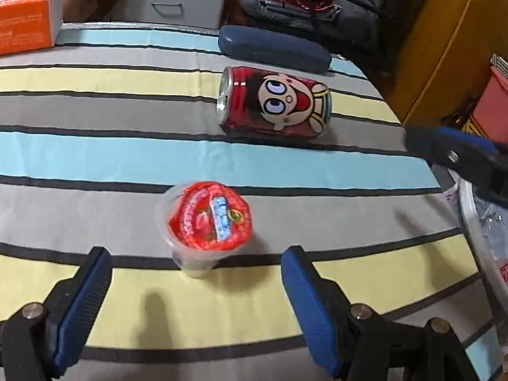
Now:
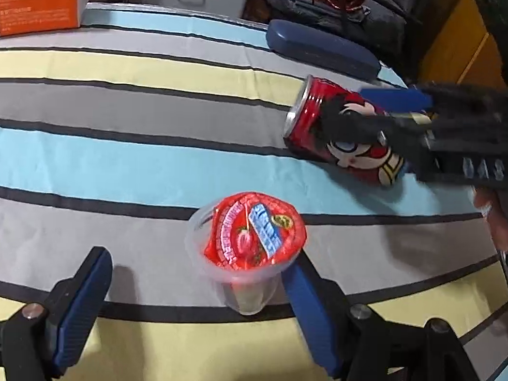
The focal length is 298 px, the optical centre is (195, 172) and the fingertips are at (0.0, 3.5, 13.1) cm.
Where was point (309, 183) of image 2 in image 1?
[237, 161]
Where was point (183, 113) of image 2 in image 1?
[133, 111]
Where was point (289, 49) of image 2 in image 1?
[238, 51]
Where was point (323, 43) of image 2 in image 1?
[272, 42]
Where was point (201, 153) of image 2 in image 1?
[144, 141]
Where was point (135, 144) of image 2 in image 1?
[91, 138]
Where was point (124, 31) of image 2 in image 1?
[91, 47]
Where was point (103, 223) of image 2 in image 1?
[62, 196]
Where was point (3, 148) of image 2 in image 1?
out of view
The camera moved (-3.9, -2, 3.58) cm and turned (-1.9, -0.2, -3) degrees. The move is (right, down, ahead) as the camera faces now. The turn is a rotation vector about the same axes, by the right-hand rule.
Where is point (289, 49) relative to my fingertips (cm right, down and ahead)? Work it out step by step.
Match in image 1: (238, 51)
Lens distortion: too large to triangulate
Depth ≈ 27.5 cm
Right of the camera ≈ 9.6 cm
Down from the camera ≈ -12.6 cm
Offset = (right, down, depth) − fingertips = (9.6, -12.6, 27.5) − (0.0, 3.5, 13.1) = (9.6, -16.1, 14.4) cm
Between the fingers? no
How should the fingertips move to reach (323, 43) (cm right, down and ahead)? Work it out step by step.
Match in image 1: (272, 42)
Lens distortion: too large to triangulate
Depth ≈ 27.8 cm
Right of the camera ≈ 13.9 cm
Down from the camera ≈ -14.0 cm
Offset = (right, down, depth) − fingertips = (13.9, -14.0, 27.8) − (0.0, 3.5, 13.1) = (13.9, -17.5, 14.7) cm
Between the fingers? no
